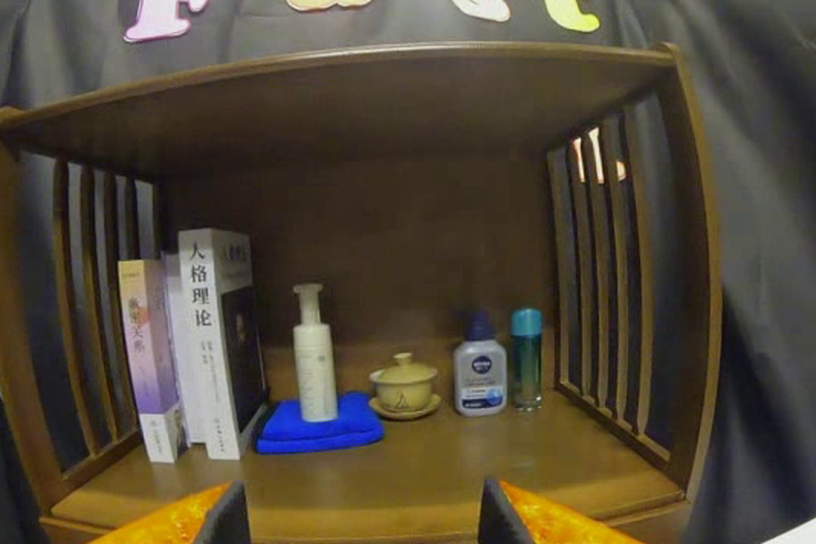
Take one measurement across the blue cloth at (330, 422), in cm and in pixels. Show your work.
Actual size ≈ 12.5 cm
Opposite edges: (261, 431), (375, 417)
Apparent size = √((375 − 261)² + (431 − 417)²) = 115 px
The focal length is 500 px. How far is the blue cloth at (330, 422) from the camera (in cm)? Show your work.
Distance from the camera = focal length × actual size ÷ apparent size = 500 × 12.5 ÷ 115 = 54.3 cm
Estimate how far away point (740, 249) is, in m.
0.939
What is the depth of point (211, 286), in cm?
47.4
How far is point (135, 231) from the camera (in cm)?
57.9
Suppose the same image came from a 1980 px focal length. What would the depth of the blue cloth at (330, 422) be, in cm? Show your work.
Distance from the camera = focal length × actual size ÷ apparent size = 1980 × 12.5 ÷ 115 = 215.2 cm
